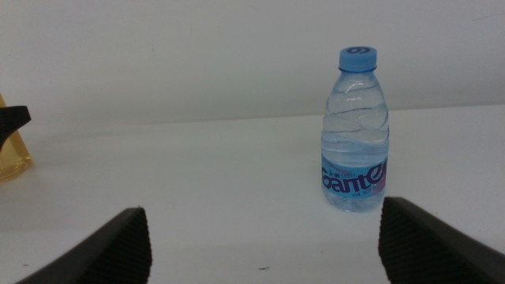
For someone facing the lens head-on, which arm, left or right, would have to reach across their body to touch the blue cap located at 358,56?
right

Which half of the photo, left or right, would you crop off to get rid of the bottle located at 355,135?
right

